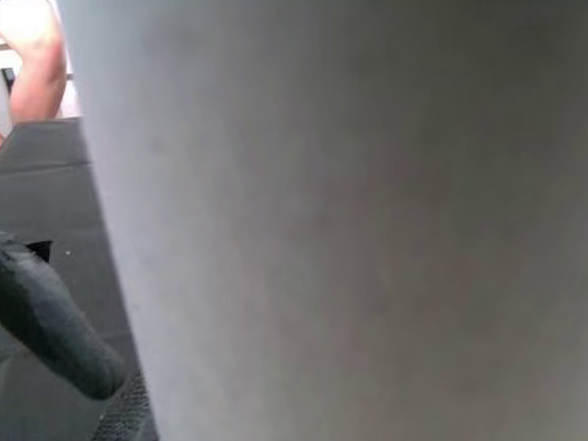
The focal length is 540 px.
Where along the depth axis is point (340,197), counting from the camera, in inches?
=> 1.8 in
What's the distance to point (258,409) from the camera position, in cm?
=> 5.6 cm
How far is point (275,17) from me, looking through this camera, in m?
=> 0.044 m
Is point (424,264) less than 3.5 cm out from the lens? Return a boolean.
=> false
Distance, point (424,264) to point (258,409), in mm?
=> 24 mm
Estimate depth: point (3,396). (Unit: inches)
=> 11.8 in
